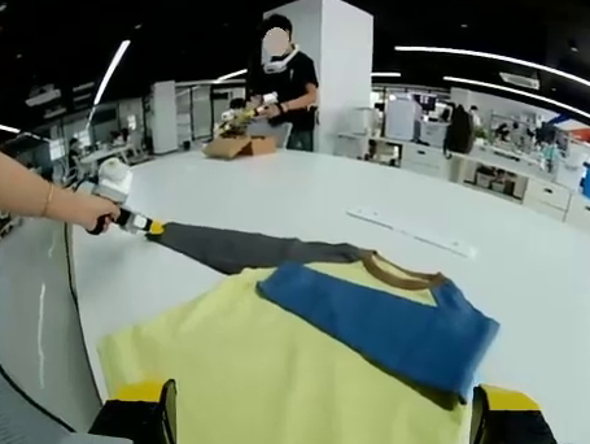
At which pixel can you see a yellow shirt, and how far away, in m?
(267, 368), 0.238 m

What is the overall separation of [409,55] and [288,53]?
4639 millimetres

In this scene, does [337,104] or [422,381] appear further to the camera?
[337,104]

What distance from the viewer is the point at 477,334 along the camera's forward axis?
248 millimetres

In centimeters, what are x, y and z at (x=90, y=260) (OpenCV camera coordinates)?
(-43.9, 6.4, 46.4)

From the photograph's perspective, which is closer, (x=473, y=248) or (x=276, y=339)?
(x=276, y=339)

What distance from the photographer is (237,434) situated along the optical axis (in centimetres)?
17.4

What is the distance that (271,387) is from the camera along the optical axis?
217 millimetres

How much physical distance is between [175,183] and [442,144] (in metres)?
2.092

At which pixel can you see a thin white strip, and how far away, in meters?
(411, 233), 0.524 meters

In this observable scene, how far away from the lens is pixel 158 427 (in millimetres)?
64

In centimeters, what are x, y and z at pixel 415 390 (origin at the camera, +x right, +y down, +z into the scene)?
(10.9, 15.2, 20.0)

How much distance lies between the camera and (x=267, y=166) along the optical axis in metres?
1.094

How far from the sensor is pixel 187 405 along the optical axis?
198 millimetres

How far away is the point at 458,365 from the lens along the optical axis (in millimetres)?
212

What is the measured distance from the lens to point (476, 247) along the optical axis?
46.3 centimetres

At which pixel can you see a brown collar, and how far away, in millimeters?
[392, 268], 400 millimeters

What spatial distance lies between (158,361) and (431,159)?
7.816 ft

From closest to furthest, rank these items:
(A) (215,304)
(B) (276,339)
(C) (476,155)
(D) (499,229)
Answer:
1. (B) (276,339)
2. (A) (215,304)
3. (D) (499,229)
4. (C) (476,155)

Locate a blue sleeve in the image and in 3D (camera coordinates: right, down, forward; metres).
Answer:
(379, 327), at (0.093, 0.116, 0.277)

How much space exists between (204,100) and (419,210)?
5.824 m
